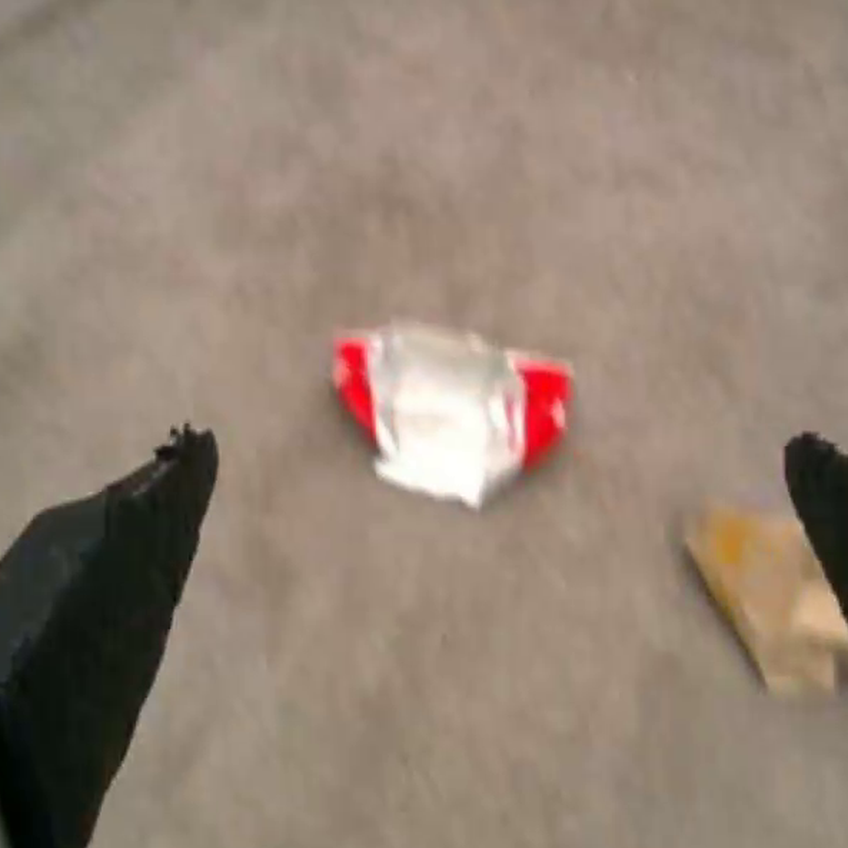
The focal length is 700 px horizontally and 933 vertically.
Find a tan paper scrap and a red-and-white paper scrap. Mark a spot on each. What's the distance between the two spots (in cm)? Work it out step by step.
Tan paper scrap: pixel (777, 598), depth ≈ 37.5 cm
Red-and-white paper scrap: pixel (454, 408), depth ≈ 42.7 cm
Offset across the image ≈ 19.2 cm
Depth offset = 42.7 - 37.5 = 5.2 cm
Total distance = sqrt(offset across the image^2 + depth offset^2) = sqrt(19.2^2 + 5.2^2) = 19.9 cm
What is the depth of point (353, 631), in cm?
38.3
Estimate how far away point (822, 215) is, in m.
0.624
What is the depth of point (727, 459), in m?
0.468
